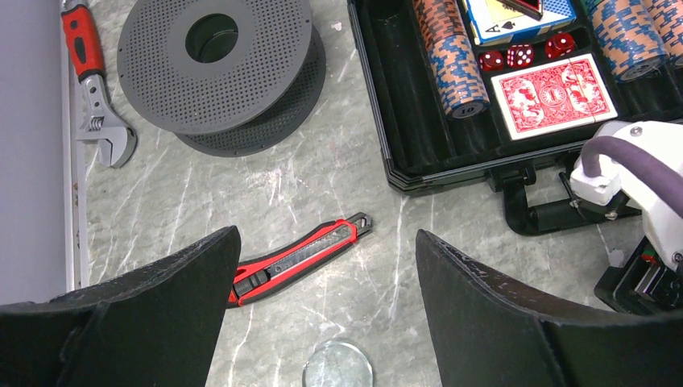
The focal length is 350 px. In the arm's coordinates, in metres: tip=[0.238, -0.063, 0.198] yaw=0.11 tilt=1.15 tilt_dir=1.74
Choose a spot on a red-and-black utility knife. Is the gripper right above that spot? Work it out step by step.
Red-and-black utility knife: pixel (271, 272)
Where the gripper would land: (360, 264)
Offset right in the picture ≈ -0.082 m
Offset up in the picture ≈ -0.008 m
Picture right, in the arm's axes = (cos(yaw), sin(yaw)) = (cos(0.11), sin(0.11)) = (0.994, 0.110)
Picture up, in the arm's axes = (-sin(yaw), cos(yaw)) = (-0.110, 0.994)
Move = offset right × picture right + offset up × picture up = -0.082 × (0.994, 0.110) + (-0.008) × (-0.110, 0.994) = (-0.081, -0.017) m
New position = tip + move = (0.238, -0.063) + (-0.081, -0.017) = (0.157, -0.080) m
Distance to move = √((-0.081)² + (-0.017)²) = 0.083 m
Lined up (within 0.02 m)? 0.083 ≥ 0.02, so no
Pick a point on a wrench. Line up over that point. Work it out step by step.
Wrench: pixel (105, 131)
Where the gripper would land: (360, 264)
Offset right in the picture ≈ -0.286 m
Offset up in the picture ≈ 0.145 m
Picture right, in the arm's axes = (cos(yaw), sin(yaw)) = (cos(0.11), sin(0.11)) = (0.994, 0.110)
Picture up, in the arm's axes = (-sin(yaw), cos(yaw)) = (-0.110, 0.994)
Move = offset right × picture right + offset up × picture up = -0.286 × (0.994, 0.110) + 0.145 × (-0.110, 0.994) = (-0.300, 0.113) m
New position = tip + move = (0.238, -0.063) + (-0.300, 0.113) = (-0.062, 0.050) m
Distance to move = √((-0.300)² + 0.113²) = 0.321 m
Lined up before moving (within 0.02 m)? 0.321 ≥ 0.02, so no
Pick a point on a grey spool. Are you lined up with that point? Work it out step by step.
Grey spool: pixel (212, 48)
Where the gripper would land: (360, 264)
Offset right in the picture ≈ -0.151 m
Offset up in the picture ≈ 0.218 m
Picture right, in the arm's axes = (cos(yaw), sin(yaw)) = (cos(0.11), sin(0.11)) = (0.994, 0.110)
Picture up, in the arm's axes = (-sin(yaw), cos(yaw)) = (-0.110, 0.994)
Move = offset right × picture right + offset up × picture up = -0.151 × (0.994, 0.110) + 0.218 × (-0.110, 0.994) = (-0.174, 0.200) m
New position = tip + move = (0.238, -0.063) + (-0.174, 0.200) = (0.064, 0.137) m
Distance to move = √((-0.174)² + 0.200²) = 0.265 m
Lined up (within 0.02 m)? 0.265 ≥ 0.02, so no
